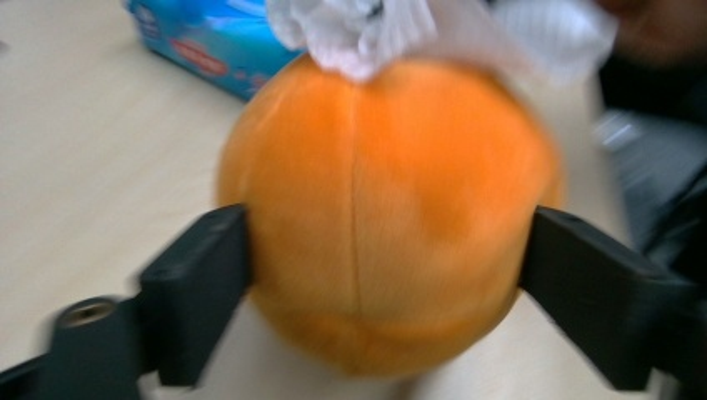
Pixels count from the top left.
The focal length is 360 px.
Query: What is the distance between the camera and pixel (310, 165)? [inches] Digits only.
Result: 3.1
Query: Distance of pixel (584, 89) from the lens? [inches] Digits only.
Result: 13.2
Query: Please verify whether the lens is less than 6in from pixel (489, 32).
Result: yes
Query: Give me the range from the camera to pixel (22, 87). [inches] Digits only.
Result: 10.6
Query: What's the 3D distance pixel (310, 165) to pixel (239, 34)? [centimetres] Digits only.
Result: 19.8
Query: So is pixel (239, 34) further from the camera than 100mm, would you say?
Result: yes
